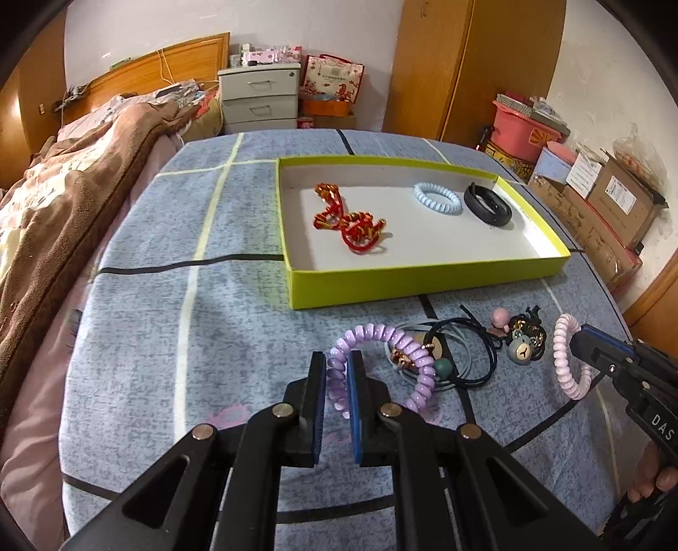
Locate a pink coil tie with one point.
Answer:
(562, 361)

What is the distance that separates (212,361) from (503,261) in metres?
0.200

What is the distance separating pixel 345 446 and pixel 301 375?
0.146 ft

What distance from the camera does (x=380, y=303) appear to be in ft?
0.542

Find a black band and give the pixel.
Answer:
(487, 206)

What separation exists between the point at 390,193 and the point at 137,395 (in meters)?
0.273

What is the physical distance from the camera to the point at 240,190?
23.4cm

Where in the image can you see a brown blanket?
(64, 191)

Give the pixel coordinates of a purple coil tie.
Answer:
[382, 335]

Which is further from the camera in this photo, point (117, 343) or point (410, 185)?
point (410, 185)

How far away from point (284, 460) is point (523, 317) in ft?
0.637

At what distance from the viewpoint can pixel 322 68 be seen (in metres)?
1.094

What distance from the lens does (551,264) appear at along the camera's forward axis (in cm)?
18.2

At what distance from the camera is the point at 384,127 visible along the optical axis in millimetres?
1538

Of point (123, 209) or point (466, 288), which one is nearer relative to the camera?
point (466, 288)

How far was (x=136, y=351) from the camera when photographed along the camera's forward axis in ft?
0.401

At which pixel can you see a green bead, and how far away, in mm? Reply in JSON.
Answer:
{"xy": [441, 367], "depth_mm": 133}

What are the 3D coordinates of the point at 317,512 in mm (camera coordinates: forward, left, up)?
(88, 8, -101)

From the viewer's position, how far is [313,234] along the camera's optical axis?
0.652 ft

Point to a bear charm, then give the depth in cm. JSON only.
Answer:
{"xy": [521, 350], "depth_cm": 14.0}

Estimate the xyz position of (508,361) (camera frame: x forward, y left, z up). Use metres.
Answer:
(0.146, -0.120, -0.048)

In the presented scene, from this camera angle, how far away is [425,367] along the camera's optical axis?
4.91 inches

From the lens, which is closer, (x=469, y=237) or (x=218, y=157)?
(x=469, y=237)
